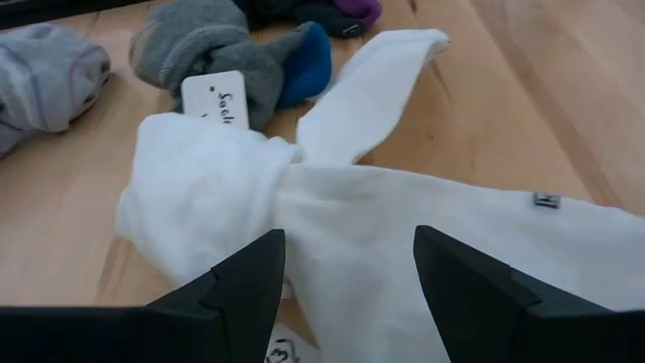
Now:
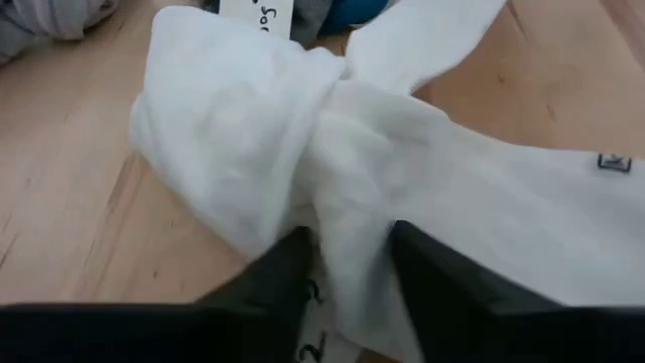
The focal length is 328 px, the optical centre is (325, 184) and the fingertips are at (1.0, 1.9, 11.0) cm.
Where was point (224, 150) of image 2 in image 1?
[200, 229]
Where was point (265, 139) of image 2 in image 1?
[234, 217]
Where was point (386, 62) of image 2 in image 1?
[326, 142]
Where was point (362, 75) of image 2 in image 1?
[311, 155]
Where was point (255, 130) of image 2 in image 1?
[225, 210]
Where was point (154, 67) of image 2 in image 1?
[140, 166]
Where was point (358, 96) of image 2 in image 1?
[309, 174]
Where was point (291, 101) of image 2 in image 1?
[254, 183]
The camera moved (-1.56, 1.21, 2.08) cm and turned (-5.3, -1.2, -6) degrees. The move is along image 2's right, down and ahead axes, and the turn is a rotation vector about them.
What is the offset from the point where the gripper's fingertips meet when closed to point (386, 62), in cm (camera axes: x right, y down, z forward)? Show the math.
Same point in image 1: (326, 142)
Lens distortion: small
Without the rotation = (326, 142) rotated by (5.3, 1.2, 6) degrees = (339, 111)
Disparity in y = 111 - 62 = 49 px
Pixels from centre = 111 - 184 = -73 px
Depth = (focal length * move down - pixels from centre * move ahead) / disparity = (328 * 1.21 - (-73) * 2.08) / 49 = (396.88 - (-151.84)) / 49 = 548.72 / 49 = 11.2 cm
Right of the camera = (x - centre x) * depth / focal length = (386 - 325) * 11.2 / 328 = 2.1 cm
Down from the camera = (y - centre y) * depth / focal length = (62 - 184) * 11.2 / 328 = -4.2 cm
From the fingertips = (right, down, depth) - fingertips = (2.1, -4.2, 11.2) - (1.0, 1.9, 11.0) = (1.1, -6.1, 0.2) cm
Would closing now pinch that exact spot? no
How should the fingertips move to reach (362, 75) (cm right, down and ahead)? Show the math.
Same point in image 1: (311, 155)
Lens distortion: small
Without the rotation = (311, 155) rotated by (5.3, 1.2, 6) degrees = (322, 123)
Disparity in y = 123 - 75 = 48 px
Pixels from centre = 123 - 184 = -61 px
Depth = (focal length * move down - pixels from centre * move ahead) / disparity = (328 * 1.21 - (-61) * 2.08) / 48 = (396.88 - (-126.88)) / 48 = 523.76 / 48 = 10.9 cm
Right of the camera = (x - centre x) * depth / focal length = (362 - 325) * 10.9 / 328 = 1.2 cm
Down from the camera = (y - centre y) * depth / focal length = (75 - 184) * 10.9 / 328 = -3.6 cm
From the fingertips = (right, down, depth) - fingertips = (1.2, -3.6, 10.9) - (1.0, 1.9, 11.0) = (0.2, -5.5, -0.1) cm
Would closing now pinch that exact spot? no
